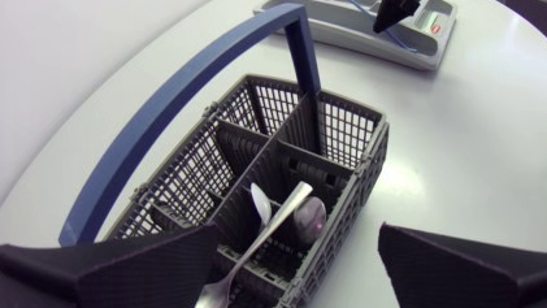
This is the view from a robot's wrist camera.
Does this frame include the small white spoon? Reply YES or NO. YES
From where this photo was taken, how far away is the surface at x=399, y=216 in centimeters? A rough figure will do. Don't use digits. Twenty-nine centimetres
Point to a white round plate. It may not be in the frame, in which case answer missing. missing
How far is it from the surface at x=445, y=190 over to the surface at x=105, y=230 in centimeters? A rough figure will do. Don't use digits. Forty-four centimetres
